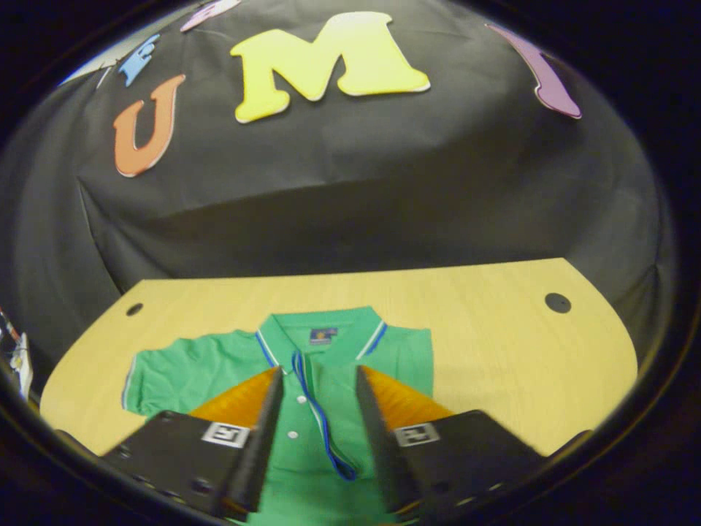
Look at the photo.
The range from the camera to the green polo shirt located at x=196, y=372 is 9 in.
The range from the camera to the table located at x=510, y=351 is 9 in.
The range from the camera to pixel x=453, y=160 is 12 in.
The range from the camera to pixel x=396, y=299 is 15 in.
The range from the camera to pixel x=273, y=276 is 19 in.
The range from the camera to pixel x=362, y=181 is 14 in.
